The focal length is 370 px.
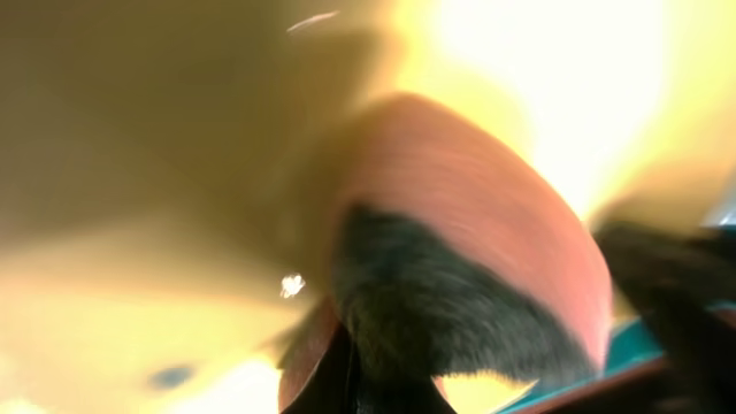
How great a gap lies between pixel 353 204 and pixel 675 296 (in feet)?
0.305

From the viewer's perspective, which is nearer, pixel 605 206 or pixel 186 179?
pixel 186 179

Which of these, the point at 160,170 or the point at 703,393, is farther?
the point at 703,393

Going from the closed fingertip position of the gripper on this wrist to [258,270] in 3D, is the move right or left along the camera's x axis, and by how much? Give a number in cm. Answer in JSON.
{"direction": "left", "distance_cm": 2.5}

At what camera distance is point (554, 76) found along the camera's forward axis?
0.240 feet

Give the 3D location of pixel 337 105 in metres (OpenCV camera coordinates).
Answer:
(-0.006, -0.018, 0.067)

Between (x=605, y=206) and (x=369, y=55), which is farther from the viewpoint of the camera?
(x=605, y=206)

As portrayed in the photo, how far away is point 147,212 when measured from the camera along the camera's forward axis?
69mm

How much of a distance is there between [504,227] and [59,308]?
96 millimetres

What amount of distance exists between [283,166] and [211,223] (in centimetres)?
1.9

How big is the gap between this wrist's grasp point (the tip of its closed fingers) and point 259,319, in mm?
28

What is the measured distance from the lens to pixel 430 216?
0.251 ft

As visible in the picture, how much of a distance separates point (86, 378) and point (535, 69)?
0.416ft

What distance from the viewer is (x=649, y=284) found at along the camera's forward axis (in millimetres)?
101

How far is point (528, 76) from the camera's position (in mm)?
72

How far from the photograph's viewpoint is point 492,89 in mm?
72

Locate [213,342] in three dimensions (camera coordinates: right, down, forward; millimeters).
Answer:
(-41, 35, 98)

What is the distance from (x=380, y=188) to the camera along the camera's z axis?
0.076 m

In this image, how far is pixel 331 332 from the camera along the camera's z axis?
0.316ft

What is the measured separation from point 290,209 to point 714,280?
9.7 cm

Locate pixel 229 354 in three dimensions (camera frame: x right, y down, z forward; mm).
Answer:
(-39, 41, 104)

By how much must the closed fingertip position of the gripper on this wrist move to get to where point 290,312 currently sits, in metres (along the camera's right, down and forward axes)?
(-0.020, -0.006, 0.003)

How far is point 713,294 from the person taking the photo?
0.279 ft

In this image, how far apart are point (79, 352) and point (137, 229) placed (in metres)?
0.042
